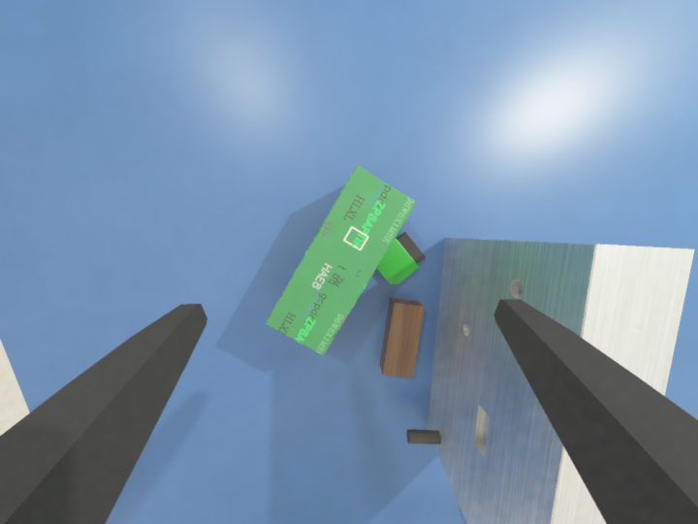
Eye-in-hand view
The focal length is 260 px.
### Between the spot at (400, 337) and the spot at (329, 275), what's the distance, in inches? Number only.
3.9

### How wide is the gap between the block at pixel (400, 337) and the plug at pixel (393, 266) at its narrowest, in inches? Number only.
0.6

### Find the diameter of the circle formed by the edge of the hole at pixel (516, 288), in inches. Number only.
0.4

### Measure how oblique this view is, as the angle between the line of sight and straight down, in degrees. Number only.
7

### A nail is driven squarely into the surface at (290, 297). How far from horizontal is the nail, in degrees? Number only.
90

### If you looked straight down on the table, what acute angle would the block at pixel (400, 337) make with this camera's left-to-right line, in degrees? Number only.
82

